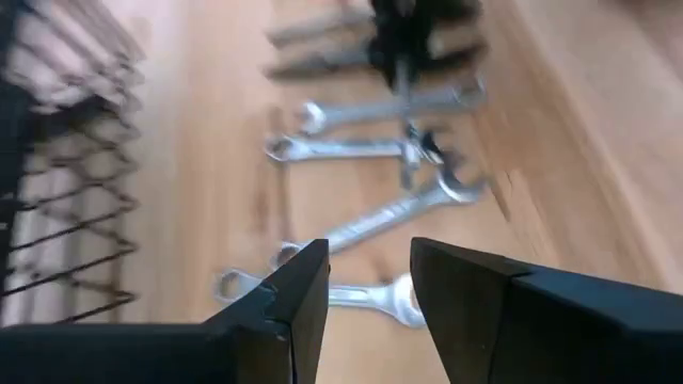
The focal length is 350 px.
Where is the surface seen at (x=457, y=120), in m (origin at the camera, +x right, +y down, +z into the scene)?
(0.068, -0.046, 0.209)

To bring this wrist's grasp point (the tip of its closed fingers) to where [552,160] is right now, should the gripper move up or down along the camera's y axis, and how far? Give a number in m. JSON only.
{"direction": "up", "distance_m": 0.037}

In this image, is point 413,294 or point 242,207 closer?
point 413,294

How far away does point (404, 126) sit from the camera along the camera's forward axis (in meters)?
0.22

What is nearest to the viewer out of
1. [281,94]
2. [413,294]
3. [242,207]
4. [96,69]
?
[413,294]

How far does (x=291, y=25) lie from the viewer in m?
0.29

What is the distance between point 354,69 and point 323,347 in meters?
0.18

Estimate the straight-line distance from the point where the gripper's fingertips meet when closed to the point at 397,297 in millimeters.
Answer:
70

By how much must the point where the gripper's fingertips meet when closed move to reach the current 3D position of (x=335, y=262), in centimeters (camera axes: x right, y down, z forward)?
(-1.5, 1.8, 8.2)

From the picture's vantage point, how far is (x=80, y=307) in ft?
0.77

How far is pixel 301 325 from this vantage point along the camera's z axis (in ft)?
0.21

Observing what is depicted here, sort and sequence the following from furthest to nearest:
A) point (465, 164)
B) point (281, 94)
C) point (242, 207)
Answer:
point (281, 94) → point (242, 207) → point (465, 164)

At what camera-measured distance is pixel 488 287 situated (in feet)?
0.22

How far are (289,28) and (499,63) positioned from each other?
0.17 m

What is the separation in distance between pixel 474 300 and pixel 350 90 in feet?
0.65

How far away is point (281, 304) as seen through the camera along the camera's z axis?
6.4 centimetres

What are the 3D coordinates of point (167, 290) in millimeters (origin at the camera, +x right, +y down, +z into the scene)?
(-112, 60, 217)

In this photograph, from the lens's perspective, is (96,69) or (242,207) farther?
(96,69)

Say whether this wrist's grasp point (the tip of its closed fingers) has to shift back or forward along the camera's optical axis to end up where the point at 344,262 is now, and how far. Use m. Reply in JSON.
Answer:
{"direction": "forward", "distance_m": 0.081}

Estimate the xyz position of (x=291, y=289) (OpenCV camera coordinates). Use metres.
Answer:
(-0.011, 0.019, 0.070)

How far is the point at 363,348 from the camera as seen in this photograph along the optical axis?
0.17m

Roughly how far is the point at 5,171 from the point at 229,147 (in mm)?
181

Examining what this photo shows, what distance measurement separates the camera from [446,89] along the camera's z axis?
0.722ft

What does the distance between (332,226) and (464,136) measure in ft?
0.31

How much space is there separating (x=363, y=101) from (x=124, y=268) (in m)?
0.20

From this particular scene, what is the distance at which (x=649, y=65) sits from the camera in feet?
0.61

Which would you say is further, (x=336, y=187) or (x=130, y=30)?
(x=130, y=30)
